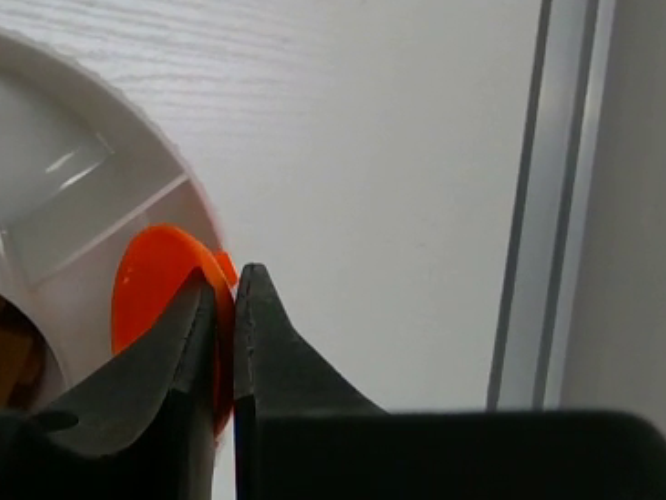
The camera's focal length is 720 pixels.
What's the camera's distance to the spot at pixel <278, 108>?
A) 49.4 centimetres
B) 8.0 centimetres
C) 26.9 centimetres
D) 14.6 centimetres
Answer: C)
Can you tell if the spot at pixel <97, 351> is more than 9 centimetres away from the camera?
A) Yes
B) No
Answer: A)
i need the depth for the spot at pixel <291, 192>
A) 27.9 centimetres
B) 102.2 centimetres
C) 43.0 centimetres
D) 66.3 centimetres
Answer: A)
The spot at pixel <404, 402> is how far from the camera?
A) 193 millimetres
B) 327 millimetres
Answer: B)
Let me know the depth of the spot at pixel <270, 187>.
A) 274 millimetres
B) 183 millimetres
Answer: A)
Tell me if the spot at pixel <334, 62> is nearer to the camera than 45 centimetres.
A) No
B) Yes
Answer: B)
